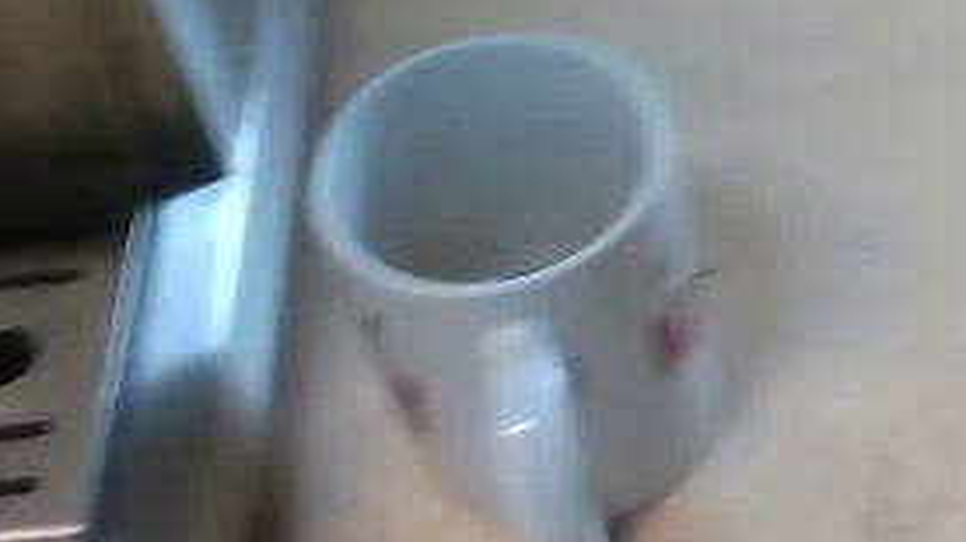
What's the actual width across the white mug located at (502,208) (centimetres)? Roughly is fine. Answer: Maybe 8 centimetres.
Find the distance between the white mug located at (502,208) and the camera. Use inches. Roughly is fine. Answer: Close to 21 inches.
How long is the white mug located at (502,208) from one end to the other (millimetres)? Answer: Best guess, 121 millimetres.
